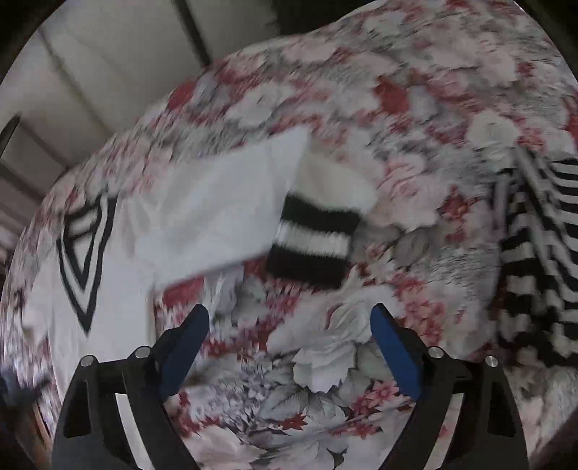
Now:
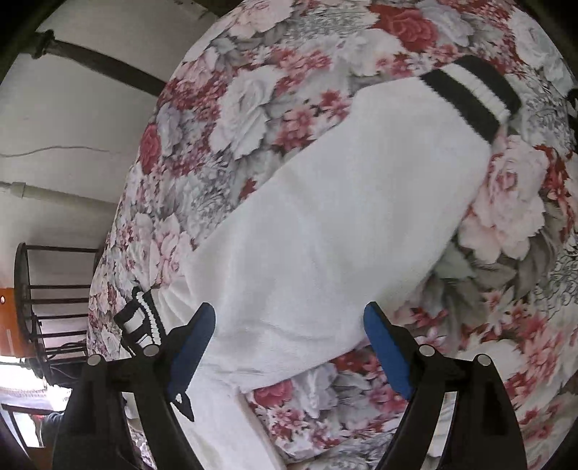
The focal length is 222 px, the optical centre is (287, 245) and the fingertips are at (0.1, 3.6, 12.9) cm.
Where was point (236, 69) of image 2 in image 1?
[269, 79]
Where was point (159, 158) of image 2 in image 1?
[184, 105]
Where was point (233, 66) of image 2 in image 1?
[268, 75]
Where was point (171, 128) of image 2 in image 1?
[205, 91]
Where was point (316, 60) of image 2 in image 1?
[320, 95]
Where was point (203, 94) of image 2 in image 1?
[238, 81]
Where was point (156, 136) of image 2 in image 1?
[191, 92]
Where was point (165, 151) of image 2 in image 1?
[191, 103]
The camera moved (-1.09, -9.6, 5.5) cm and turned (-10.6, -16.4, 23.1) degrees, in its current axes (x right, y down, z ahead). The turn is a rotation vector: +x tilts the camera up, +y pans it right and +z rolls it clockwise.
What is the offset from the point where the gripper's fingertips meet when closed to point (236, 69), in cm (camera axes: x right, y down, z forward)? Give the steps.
Match in image 1: (269, 79)
Lens distortion: too large to triangulate
Depth by eye ~ 18.2 cm
Right of the camera ~ -5.6 cm
Down from the camera ~ -19.2 cm
Offset = (right, down, depth) - fingertips = (-5.6, -19.2, 18.2) - (0.1, 3.6, 12.9) = (-5.7, -22.8, 5.3) cm
Would the fingertips close on that exact spot? no
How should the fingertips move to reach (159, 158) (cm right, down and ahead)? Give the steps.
Match in image 1: (184, 105)
Lens distortion: too large to triangulate
Depth by eye ~ 22.6 cm
Right of the camera ~ -15.9 cm
Down from the camera ~ -10.8 cm
Offset = (right, down, depth) - fingertips = (-15.9, -10.8, 22.6) - (0.1, 3.6, 12.9) = (-16.0, -14.4, 9.7) cm
Would the fingertips close on that exact spot? no
